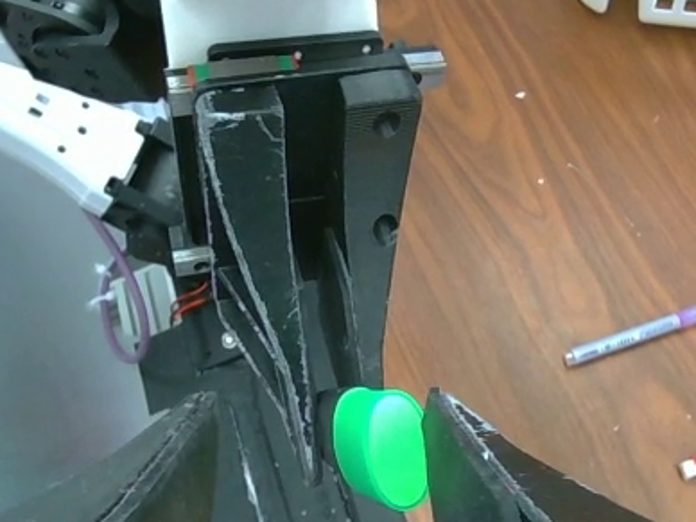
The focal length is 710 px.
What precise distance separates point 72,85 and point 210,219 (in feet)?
0.45

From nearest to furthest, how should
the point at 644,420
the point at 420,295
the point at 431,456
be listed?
the point at 431,456 < the point at 644,420 < the point at 420,295

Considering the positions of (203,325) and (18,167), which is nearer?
(203,325)

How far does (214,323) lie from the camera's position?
572 millimetres

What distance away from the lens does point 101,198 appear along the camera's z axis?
1.517 ft

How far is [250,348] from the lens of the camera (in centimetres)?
24.8

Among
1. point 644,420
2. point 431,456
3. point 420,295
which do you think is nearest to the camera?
point 431,456

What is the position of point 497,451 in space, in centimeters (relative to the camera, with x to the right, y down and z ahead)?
(2.3, 2.9, 10.6)

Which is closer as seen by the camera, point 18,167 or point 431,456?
point 431,456

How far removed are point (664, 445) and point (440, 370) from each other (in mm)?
159

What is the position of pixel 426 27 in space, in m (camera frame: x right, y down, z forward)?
(0.072, -0.215, 0.673)

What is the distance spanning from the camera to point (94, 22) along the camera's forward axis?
0.28 meters

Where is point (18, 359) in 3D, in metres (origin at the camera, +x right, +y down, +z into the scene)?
(-0.290, 0.087, 0.605)

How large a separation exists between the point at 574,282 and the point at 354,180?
1.201 ft

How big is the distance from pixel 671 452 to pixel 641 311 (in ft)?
0.34

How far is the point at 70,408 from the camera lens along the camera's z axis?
57.1 cm

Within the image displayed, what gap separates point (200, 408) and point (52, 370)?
0.52 meters

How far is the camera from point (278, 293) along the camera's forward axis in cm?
21.0

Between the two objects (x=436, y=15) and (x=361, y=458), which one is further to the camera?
(x=436, y=15)

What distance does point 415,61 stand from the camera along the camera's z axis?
0.21m

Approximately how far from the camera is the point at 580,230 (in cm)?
54.7

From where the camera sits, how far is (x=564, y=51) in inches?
24.64

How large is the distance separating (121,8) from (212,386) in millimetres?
341
